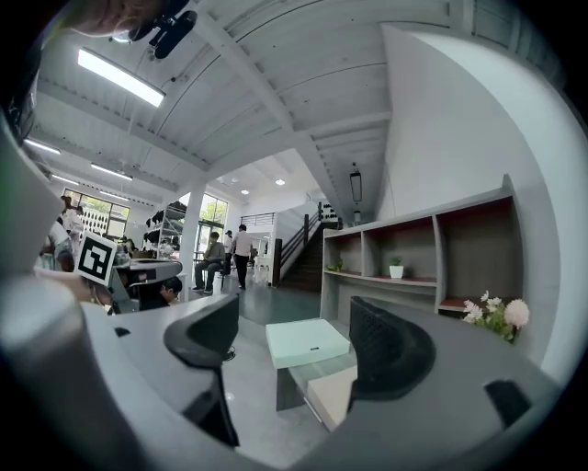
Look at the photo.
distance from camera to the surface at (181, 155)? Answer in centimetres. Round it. Estimated at 203 cm.
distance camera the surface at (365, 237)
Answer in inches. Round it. The depth is 23 in.
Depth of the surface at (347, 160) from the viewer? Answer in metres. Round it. I'd estimate 2.33 m.
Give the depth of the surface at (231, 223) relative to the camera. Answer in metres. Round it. The camera is 4.74 m from the surface at (231, 223).
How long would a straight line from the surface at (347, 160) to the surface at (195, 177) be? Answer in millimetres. About 3511 mm.
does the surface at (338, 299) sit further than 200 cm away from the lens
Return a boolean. False
